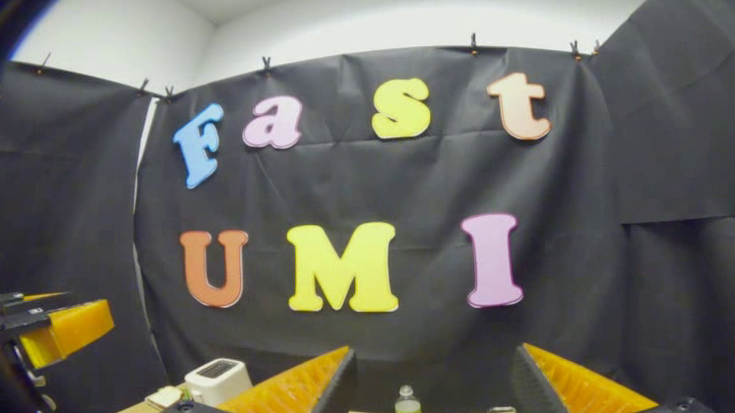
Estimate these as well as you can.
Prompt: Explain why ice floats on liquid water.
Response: Ice floats because water expands as it freezes, making it less dense than liquid water.

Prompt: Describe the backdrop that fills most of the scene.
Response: Black fabric sheets are hung up with clips in front of a white wall.

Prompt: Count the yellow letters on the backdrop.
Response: Two yellow letters

Prompt: Any idea how far the spot at <217, 52> is from the white appliance at <217, 380>, in cm?
Response: About 173.9cm apart.

Prompt: In this picture, how far from the camera is the white appliance at <217, 380>, in cm?
Response: 69.7cm or so.

Prompt: How far is the spot at <410, 224> away from the spot at <655, 232>, in cm?
Response: 73.3cm

Prompt: Which is further off, the spot at <175, 292> or the spot at <649, 253>?
Response: The spot at <175, 292>.

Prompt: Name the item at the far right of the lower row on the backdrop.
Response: A purple letter I

